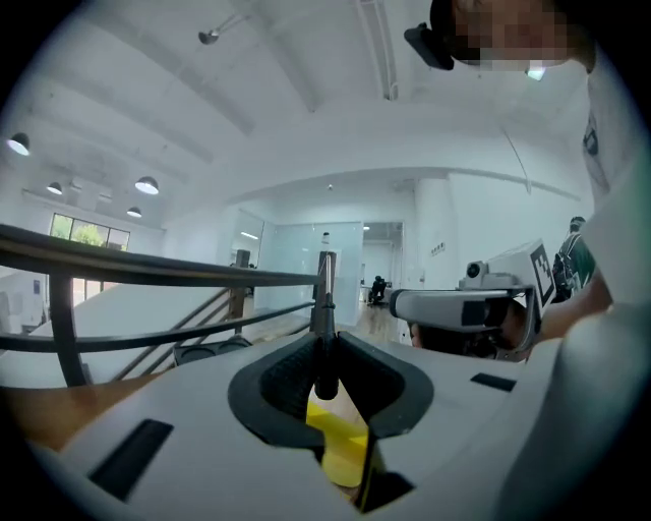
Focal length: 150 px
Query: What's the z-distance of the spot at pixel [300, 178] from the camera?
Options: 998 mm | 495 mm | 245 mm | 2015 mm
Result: 2015 mm
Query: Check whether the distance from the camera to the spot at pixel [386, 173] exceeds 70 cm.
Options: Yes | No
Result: Yes
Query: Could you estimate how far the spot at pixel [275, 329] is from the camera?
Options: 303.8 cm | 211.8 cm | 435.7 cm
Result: 303.8 cm
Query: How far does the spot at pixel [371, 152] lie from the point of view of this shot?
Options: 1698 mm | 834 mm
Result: 1698 mm
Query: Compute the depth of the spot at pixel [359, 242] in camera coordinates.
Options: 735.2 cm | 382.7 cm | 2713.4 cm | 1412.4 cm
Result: 382.7 cm
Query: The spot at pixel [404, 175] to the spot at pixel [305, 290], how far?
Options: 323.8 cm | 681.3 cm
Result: 323.8 cm
